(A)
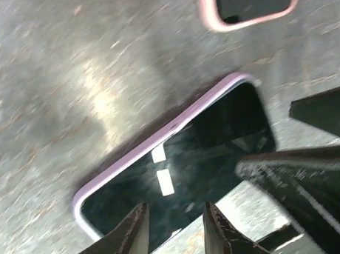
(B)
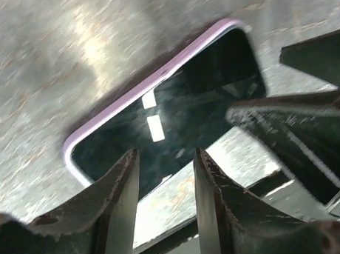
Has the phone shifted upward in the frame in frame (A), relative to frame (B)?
no
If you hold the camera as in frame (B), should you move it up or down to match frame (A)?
up
